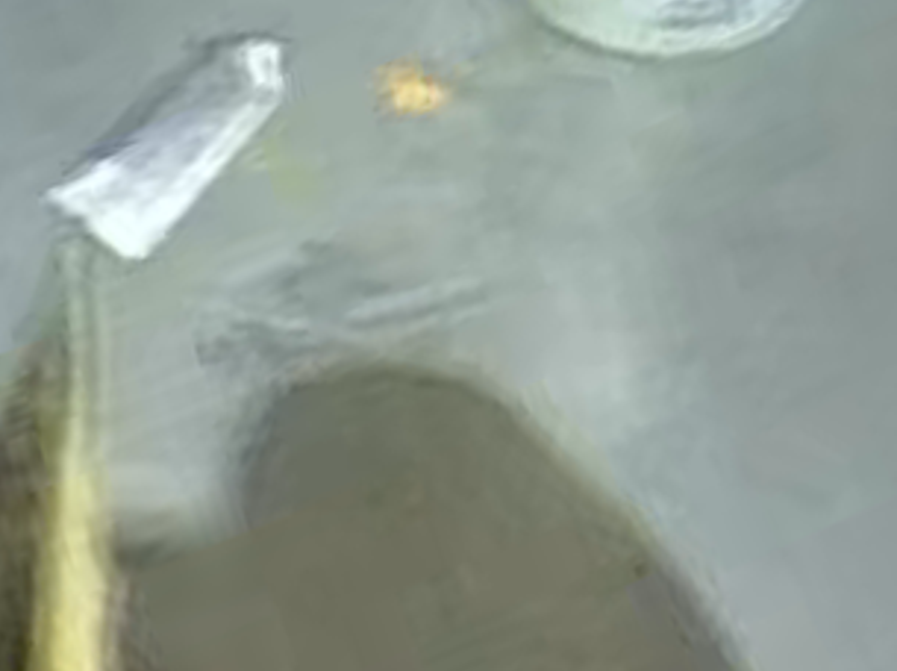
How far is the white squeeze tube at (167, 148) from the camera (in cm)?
93.3
